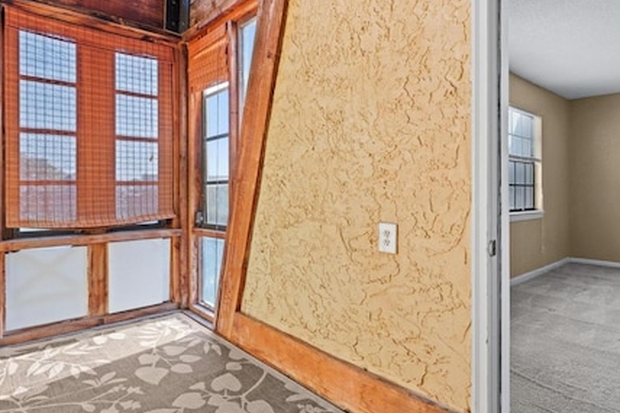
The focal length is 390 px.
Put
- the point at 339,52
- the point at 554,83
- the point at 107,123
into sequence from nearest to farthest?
the point at 339,52 → the point at 107,123 → the point at 554,83

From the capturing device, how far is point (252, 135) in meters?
2.45

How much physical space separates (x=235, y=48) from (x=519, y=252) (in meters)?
4.14

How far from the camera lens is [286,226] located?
229 centimetres

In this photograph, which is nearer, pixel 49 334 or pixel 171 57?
pixel 49 334

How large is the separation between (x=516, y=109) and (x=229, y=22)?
3.96m

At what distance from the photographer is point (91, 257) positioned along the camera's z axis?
2788 millimetres

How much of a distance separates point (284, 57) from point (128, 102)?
56.2 inches

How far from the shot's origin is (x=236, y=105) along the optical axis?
2827 mm

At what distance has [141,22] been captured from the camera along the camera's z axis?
2.90 metres

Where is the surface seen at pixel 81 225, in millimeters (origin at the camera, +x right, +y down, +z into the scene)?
(-1677, 137, 2670)

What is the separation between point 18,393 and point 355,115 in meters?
2.22

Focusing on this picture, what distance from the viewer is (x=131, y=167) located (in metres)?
2.93

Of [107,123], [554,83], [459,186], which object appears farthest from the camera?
[554,83]

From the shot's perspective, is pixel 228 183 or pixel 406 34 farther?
pixel 228 183

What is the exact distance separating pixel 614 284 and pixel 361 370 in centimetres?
460

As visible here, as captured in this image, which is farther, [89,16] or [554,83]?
[554,83]

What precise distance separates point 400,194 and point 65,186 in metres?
2.30

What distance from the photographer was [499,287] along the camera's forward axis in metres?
1.54

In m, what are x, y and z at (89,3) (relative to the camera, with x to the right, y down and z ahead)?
(-1.63, -1.50, 2.61)

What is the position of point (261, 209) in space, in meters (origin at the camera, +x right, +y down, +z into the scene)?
(-0.32, 0.01, 2.45)

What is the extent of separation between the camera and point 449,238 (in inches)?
62.6

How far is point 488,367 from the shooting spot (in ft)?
4.96
